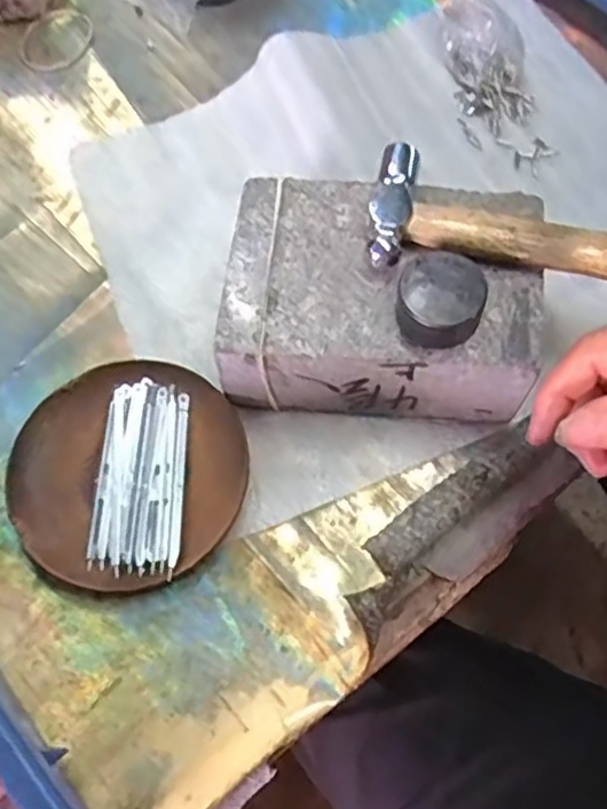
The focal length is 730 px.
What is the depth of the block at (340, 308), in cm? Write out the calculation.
Opposite edges: (220, 300), (544, 300)
Actual size ≈ 16.3 cm
Size in pixels = 544 − 220 = 324 px
Distance from the camera = focal length × actual size ÷ size in pixels = 730 × 16.3 ÷ 324 = 36.7 cm
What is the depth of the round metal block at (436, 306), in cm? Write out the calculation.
Opposite edges: (441, 250), (441, 350)
Actual size ≈ 4.4 cm
Size in pixels = 350 − 250 = 100 px
Distance from the camera = focal length × actual size ÷ size in pixels = 730 × 4.4 ÷ 100 = 32.1 cm
